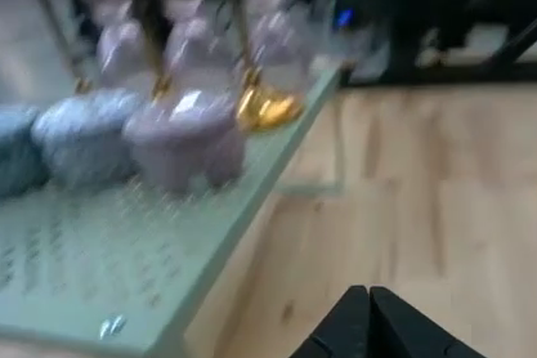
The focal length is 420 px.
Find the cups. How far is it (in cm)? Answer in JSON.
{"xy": [95, 130], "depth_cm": 22.0}
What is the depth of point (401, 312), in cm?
8.8
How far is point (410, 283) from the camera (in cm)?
33.7
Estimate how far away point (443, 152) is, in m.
0.48
